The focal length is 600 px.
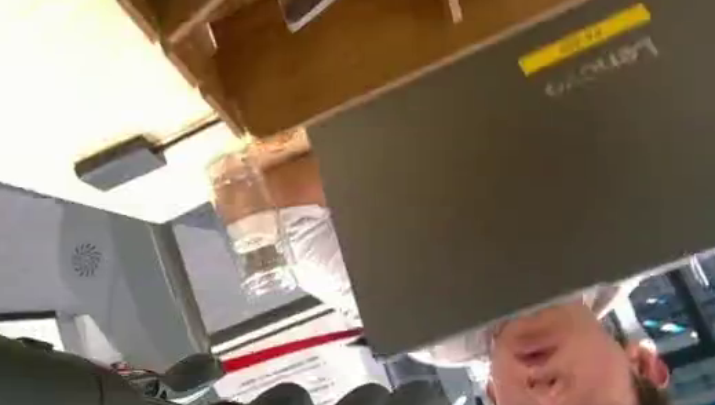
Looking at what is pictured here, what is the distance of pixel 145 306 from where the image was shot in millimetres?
1547

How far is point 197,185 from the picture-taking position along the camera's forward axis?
0.669m

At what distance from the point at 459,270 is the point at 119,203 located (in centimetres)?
42.3

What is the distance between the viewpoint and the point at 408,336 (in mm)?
346

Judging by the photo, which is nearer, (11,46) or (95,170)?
(11,46)

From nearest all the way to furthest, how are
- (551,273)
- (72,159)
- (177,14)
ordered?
(177,14)
(551,273)
(72,159)

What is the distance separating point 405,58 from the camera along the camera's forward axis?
252 millimetres

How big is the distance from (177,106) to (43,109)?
109 millimetres

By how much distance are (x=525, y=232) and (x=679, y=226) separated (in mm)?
74

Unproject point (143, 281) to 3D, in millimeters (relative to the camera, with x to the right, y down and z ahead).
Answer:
(-592, 219, 1585)

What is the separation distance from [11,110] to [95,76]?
6.5 centimetres

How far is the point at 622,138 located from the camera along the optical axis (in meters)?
0.351

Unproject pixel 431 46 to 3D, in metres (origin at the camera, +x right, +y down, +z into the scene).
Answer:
(0.029, -0.063, 0.251)

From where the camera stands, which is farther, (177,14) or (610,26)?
(610,26)

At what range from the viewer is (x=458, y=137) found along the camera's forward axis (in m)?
0.388

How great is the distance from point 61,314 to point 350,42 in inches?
168.28

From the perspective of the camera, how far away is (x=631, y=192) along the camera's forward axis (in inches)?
13.31

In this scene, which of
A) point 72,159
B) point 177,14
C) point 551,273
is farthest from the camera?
point 72,159

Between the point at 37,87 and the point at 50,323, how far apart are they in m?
3.949

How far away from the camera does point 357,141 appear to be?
1.355 ft

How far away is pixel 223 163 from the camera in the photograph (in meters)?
0.630

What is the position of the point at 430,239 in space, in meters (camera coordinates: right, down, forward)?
(0.043, 0.023, 0.366)

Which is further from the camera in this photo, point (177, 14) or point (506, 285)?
point (506, 285)
